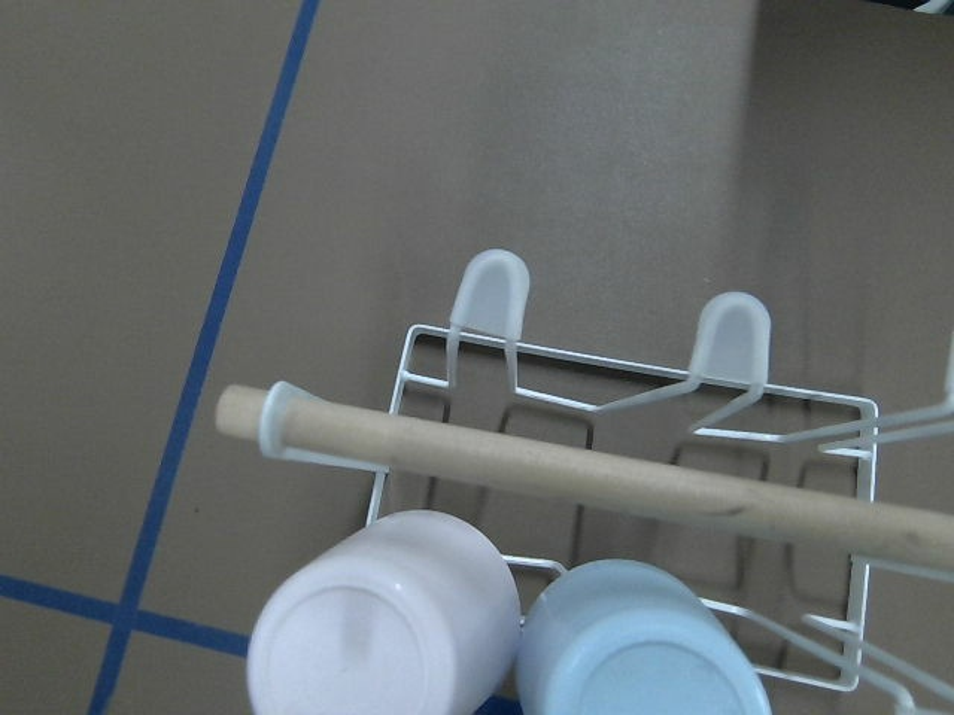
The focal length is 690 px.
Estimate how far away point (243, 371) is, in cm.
35.9
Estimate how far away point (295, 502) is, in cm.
34.4
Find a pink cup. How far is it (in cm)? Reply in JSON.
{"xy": [380, 627], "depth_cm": 17.7}
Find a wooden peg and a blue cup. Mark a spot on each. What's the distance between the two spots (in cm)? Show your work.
Wooden peg: pixel (596, 480), depth ≈ 16.6 cm
Blue cup: pixel (641, 648), depth ≈ 17.2 cm
Difference in the image plane ≈ 4.5 cm
Depth difference = 17.2 - 16.6 = 0.6 cm
Straight-line distance = √(difference in the image plane² + depth difference²) = √(4.5² + 0.6²) = 4.5 cm
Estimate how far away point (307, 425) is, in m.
0.17
